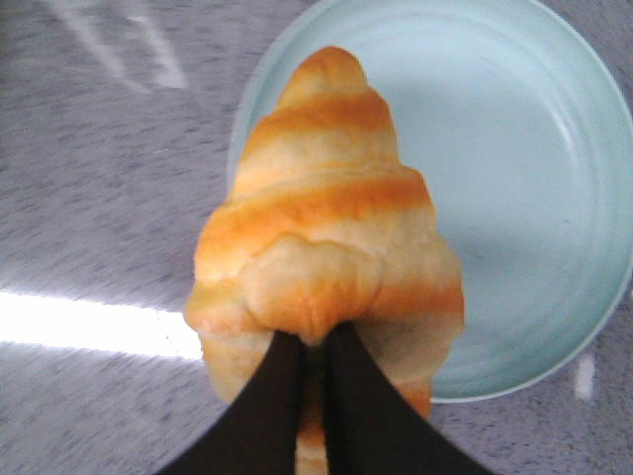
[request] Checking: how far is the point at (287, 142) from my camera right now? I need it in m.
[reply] 0.122 metres
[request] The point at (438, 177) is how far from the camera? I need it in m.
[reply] 0.256 metres
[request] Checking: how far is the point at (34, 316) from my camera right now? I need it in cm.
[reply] 22.9 centimetres
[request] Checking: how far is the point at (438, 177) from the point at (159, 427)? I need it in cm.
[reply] 18.7 centimetres
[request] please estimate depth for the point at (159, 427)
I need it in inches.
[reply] 9.3 inches
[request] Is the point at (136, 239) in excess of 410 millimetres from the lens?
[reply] nope
